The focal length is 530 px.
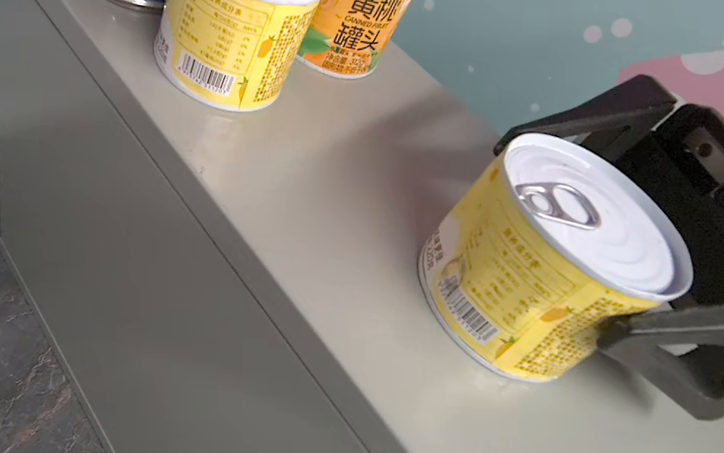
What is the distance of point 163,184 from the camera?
0.25m

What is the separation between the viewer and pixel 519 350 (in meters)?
0.23

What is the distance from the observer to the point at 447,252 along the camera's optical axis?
0.24 m

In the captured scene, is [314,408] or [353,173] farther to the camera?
[353,173]

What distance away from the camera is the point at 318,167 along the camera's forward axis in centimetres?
26.8

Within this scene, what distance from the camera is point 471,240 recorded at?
0.746ft

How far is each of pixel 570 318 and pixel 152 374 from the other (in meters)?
0.24

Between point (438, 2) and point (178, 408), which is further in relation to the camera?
point (438, 2)

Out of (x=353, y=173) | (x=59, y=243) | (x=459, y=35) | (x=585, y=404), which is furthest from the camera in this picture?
(x=459, y=35)

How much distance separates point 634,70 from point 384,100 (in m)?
0.43

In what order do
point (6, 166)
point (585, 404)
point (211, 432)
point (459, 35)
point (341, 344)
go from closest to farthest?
point (341, 344) → point (585, 404) → point (211, 432) → point (6, 166) → point (459, 35)

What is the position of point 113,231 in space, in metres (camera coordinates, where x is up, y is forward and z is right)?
(-0.003, 0.302, -0.152)

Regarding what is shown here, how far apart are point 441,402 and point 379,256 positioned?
62mm

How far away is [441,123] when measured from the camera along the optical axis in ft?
1.14

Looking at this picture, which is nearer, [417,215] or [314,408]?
[314,408]

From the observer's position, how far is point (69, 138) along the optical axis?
30.4 cm

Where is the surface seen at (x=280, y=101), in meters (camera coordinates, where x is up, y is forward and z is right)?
(0.065, 0.289, -0.046)

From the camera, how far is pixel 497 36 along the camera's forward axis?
2.382 feet

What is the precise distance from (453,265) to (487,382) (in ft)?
0.15

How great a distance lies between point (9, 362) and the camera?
0.45 m

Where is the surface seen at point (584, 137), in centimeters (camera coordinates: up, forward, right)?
(4.0, 27.7, 9.8)

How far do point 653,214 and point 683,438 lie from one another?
0.315ft

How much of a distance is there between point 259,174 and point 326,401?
0.320 ft
